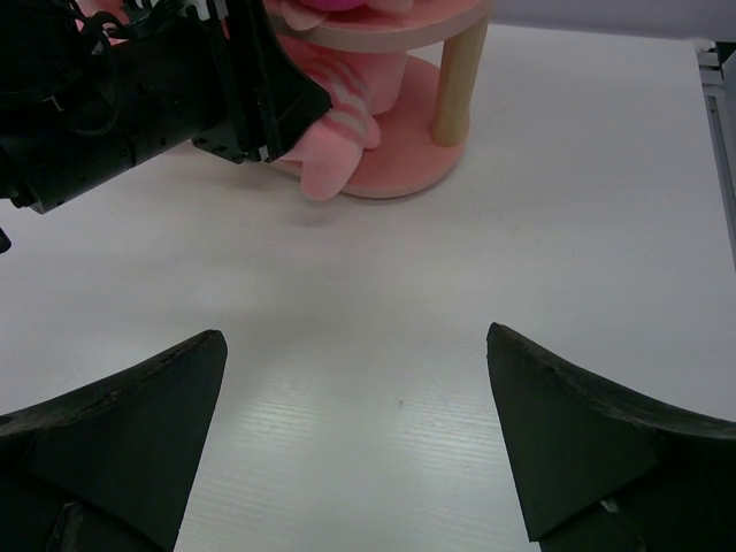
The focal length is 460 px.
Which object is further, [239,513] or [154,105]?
[239,513]

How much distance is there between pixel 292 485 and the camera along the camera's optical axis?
1.127 ft

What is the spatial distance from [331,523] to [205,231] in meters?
0.279

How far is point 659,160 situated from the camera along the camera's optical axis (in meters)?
0.462

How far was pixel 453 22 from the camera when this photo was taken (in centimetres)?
28.0

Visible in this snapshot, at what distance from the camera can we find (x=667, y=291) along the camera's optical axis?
40.3 centimetres

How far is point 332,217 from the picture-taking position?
1.438 feet

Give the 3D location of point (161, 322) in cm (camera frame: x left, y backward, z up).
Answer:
(18.4, -39.8, -3.8)

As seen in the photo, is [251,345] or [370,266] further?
[370,266]

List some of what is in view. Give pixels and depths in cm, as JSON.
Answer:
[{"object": "wooden post", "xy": [459, 81], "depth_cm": 36.4}, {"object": "held pig", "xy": [335, 143], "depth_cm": 37.0}]

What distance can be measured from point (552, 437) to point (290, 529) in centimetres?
29.6

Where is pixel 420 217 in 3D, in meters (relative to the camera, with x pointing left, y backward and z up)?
(-0.048, -0.438, 0.059)

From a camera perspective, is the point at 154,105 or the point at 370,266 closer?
the point at 154,105

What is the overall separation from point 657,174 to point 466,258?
22.2 cm

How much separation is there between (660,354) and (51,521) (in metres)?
0.428

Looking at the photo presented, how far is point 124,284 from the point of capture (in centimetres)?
41.3

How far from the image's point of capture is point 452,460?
34.8 centimetres

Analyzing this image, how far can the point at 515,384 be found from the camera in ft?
0.390
